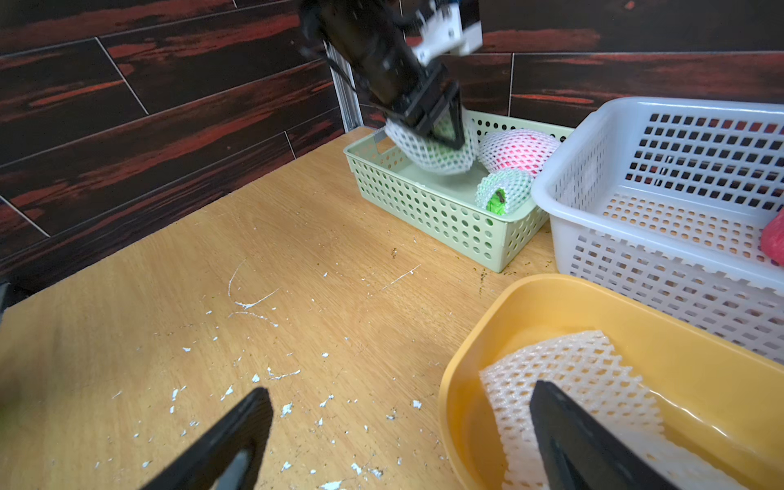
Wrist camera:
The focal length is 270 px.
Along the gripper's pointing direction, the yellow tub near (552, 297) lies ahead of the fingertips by 13 cm.
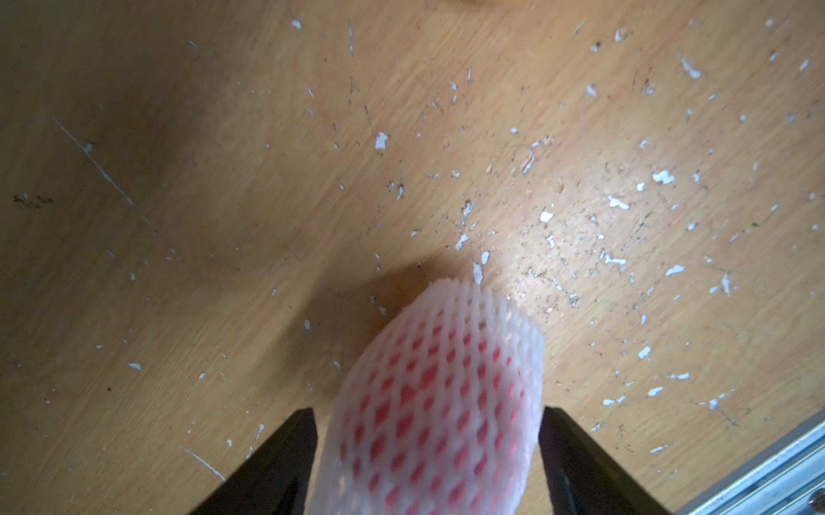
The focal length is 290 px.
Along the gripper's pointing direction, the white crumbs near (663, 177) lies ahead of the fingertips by 9 cm.
